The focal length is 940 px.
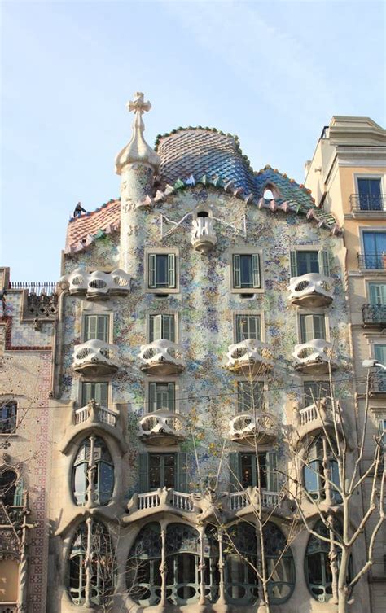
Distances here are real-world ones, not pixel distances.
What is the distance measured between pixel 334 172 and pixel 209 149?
5.69 metres

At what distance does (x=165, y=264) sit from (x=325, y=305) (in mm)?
6473

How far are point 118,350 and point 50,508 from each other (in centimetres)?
630

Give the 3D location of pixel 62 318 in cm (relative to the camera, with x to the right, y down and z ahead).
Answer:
(-502, 47, 3600)

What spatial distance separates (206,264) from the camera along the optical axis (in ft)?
122

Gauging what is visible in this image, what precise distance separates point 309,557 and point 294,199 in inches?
601

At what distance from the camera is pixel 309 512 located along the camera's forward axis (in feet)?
106

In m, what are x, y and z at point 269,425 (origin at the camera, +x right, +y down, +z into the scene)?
(2.76, 4.31, 34.03)

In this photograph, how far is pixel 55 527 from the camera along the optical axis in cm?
3250

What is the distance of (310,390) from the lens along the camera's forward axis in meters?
31.5

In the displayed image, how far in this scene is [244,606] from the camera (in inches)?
1235

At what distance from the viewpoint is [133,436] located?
112 ft

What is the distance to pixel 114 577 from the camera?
31516mm

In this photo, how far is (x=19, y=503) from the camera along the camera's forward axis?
33219 millimetres

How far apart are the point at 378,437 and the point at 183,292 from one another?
13.5 m

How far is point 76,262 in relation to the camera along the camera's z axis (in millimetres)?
37469

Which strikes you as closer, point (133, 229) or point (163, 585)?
point (163, 585)

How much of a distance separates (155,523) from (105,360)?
244 inches

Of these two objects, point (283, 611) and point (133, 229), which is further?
point (133, 229)

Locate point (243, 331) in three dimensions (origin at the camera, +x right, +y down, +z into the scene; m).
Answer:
(1.95, 0.97, 36.03)

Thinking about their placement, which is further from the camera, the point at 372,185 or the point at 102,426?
the point at 372,185
